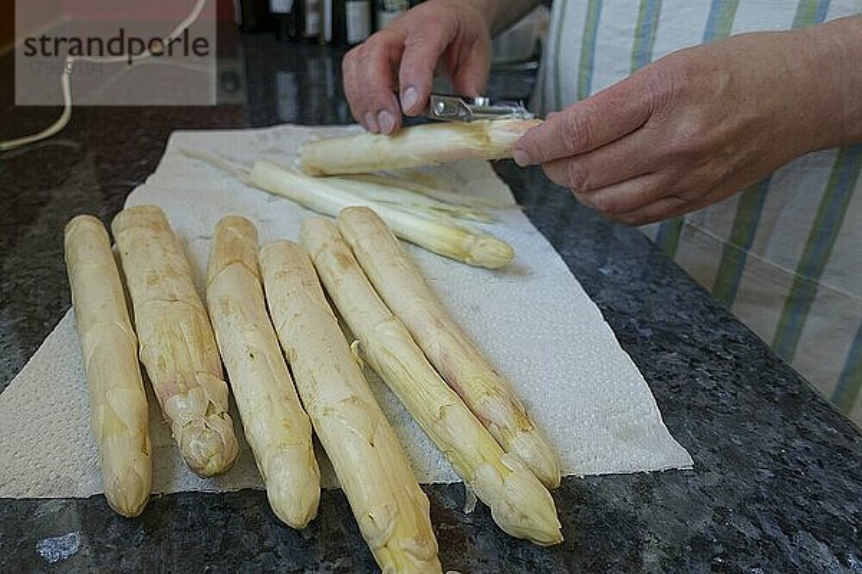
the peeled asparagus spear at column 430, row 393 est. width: 0.8 inches
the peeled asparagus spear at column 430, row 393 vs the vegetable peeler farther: the vegetable peeler
